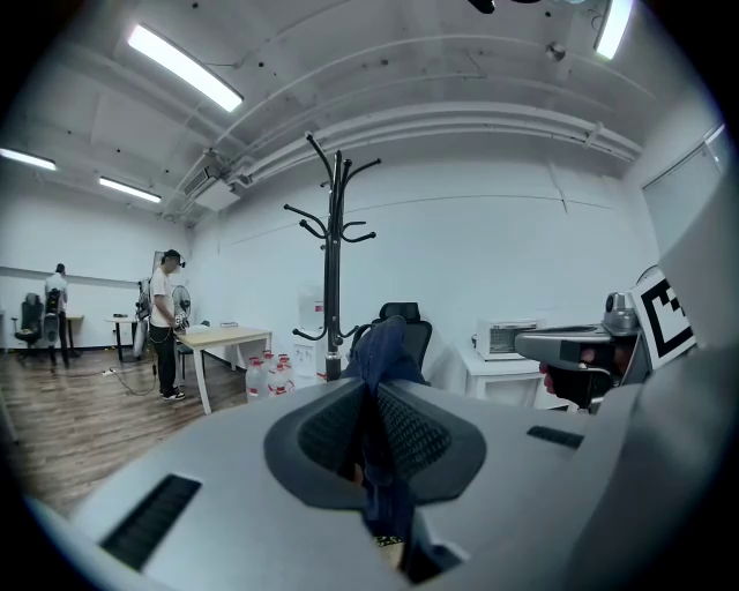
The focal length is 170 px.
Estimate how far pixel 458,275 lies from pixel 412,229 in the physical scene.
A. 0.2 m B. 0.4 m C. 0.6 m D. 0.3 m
C
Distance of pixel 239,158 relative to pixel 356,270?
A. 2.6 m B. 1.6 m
A
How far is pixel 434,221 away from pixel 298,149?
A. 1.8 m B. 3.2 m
A
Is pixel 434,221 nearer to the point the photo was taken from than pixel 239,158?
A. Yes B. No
A
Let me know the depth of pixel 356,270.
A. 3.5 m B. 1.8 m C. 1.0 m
B
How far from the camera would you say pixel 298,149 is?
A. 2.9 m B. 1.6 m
B
